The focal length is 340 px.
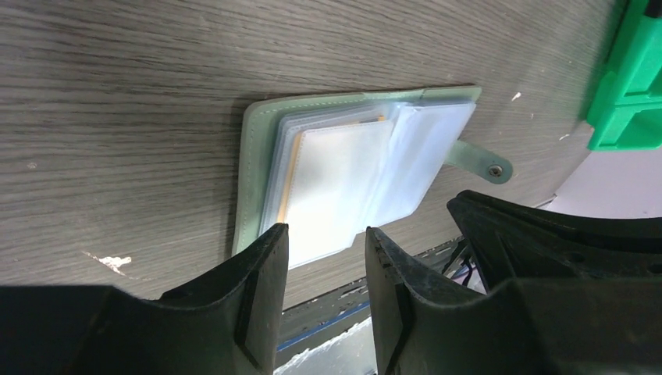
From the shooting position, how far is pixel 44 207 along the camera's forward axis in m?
0.102

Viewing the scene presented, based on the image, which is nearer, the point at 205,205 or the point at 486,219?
the point at 205,205

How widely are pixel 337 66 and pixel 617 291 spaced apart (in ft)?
0.393

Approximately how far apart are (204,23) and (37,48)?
0.130 feet

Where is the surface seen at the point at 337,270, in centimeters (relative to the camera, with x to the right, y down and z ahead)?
(0.5, 6.5, 27.1)

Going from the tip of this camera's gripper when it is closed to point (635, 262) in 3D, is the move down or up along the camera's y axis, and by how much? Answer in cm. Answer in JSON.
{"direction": "down", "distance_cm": 1.9}

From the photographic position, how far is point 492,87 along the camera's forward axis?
22.6 centimetres

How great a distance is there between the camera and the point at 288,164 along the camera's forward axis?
13.7cm

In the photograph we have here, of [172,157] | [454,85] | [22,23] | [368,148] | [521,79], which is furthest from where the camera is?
[521,79]

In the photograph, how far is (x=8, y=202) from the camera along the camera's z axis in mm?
95

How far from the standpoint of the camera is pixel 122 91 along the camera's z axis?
9.4 centimetres

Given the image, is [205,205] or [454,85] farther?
[454,85]

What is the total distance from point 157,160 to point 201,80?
3.2cm

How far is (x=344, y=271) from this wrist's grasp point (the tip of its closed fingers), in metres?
0.142

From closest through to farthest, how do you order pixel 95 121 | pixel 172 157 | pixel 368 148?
pixel 95 121, pixel 172 157, pixel 368 148

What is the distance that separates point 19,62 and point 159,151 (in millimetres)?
42

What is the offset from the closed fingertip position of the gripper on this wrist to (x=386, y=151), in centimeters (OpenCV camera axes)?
(3.2, -3.8, 2.7)

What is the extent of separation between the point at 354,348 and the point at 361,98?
419 millimetres

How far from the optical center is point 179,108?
0.351ft

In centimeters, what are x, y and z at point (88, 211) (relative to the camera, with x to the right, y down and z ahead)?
(-8.1, 0.7, 11.2)

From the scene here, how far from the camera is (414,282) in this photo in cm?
8.1

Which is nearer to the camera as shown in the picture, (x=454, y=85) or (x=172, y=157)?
(x=172, y=157)

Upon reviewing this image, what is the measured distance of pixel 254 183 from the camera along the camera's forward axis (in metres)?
0.141

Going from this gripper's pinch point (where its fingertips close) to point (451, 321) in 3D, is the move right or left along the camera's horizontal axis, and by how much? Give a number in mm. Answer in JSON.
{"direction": "right", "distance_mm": 19}

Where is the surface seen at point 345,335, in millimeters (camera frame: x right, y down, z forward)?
(18, 175, 405)

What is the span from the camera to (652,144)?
1.296 ft

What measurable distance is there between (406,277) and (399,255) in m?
0.018
